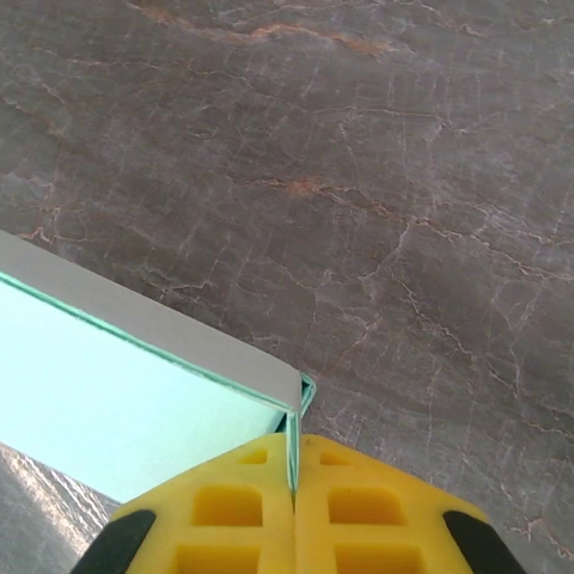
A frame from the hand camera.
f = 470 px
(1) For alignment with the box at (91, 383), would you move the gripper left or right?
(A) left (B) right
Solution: A
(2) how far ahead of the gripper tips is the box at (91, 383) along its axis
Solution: 9 millimeters
